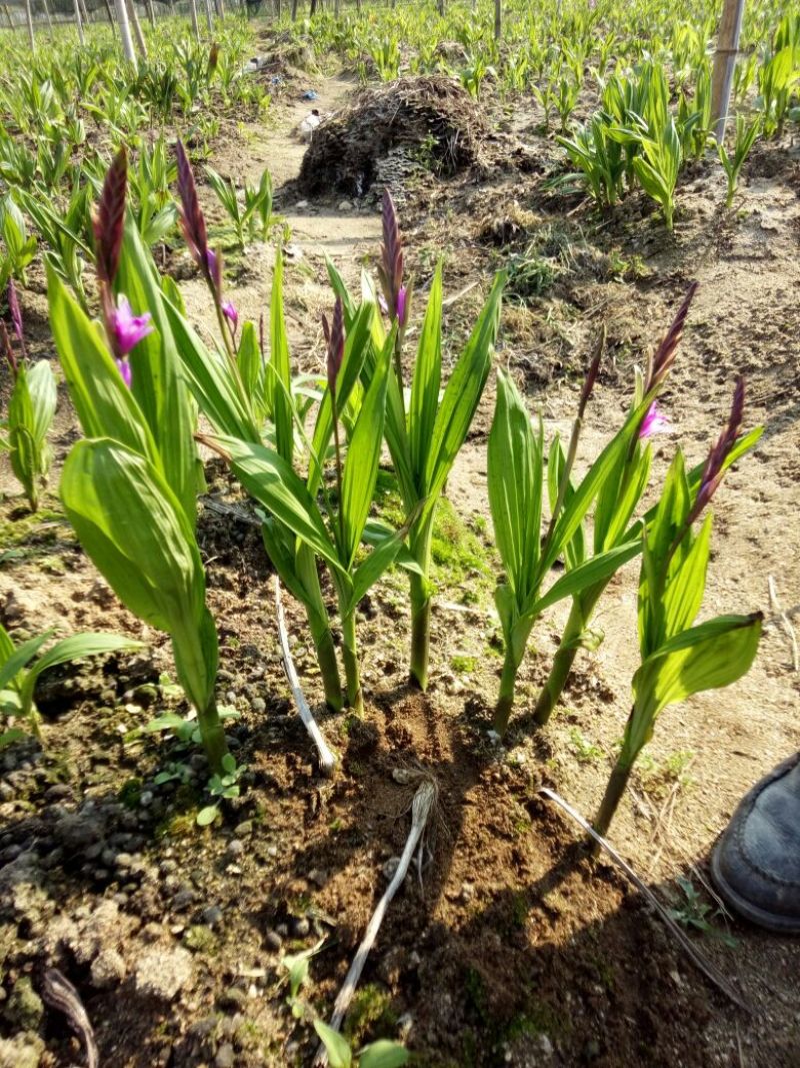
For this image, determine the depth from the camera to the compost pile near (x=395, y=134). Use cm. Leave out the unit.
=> 226
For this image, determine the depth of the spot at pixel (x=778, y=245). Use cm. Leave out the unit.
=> 139
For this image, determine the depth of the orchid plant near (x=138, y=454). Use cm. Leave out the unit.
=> 44
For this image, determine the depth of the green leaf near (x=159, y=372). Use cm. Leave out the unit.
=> 49
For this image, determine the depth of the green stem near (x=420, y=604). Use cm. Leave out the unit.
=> 66
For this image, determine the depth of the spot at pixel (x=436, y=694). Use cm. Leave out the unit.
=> 72
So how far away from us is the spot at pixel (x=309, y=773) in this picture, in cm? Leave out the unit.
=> 63
